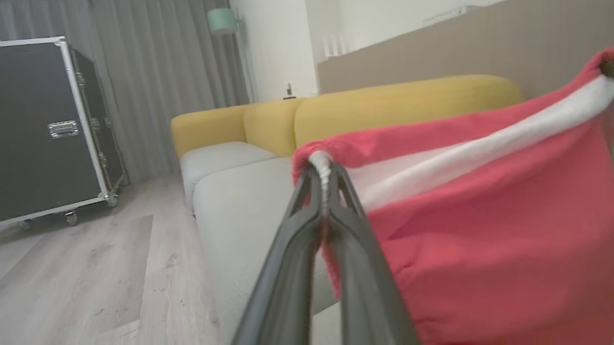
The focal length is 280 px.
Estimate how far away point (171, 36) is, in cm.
307.2
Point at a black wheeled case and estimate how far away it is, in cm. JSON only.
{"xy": [28, 126], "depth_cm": 175.4}
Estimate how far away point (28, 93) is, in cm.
173.6
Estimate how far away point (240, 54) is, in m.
3.382
